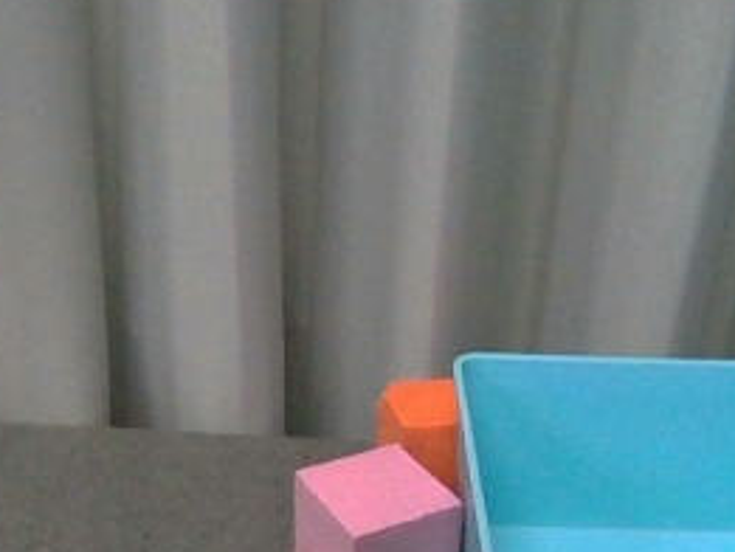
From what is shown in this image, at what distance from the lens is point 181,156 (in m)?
0.639

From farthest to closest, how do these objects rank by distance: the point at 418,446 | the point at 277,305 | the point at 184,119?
the point at 277,305, the point at 184,119, the point at 418,446

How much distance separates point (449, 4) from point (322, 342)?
220 mm

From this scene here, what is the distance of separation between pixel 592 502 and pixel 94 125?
35.1 centimetres

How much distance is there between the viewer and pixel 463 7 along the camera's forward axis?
61.7 centimetres

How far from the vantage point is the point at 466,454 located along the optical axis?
49.8 centimetres

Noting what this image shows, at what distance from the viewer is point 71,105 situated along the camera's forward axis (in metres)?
0.633

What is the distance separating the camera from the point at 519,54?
0.660 metres

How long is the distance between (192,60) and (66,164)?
0.311 feet

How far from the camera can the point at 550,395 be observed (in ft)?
1.938

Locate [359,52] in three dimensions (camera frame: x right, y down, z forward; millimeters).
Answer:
(-6, -123, 652)

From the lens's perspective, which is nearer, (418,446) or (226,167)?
(418,446)

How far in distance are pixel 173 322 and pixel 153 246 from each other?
1.90 inches

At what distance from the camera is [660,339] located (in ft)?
2.239

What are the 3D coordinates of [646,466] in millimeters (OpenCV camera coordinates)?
(148, 102, 603)

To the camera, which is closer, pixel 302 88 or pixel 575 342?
pixel 302 88

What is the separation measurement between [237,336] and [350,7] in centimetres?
19.6

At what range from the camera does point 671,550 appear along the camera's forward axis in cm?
59.4

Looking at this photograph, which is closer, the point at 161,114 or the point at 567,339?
the point at 161,114

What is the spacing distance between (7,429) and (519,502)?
318 mm

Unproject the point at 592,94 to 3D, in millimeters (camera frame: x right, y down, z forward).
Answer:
(126, -101, 672)

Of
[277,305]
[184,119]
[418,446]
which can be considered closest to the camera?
[418,446]

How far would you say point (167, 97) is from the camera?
0.631 metres
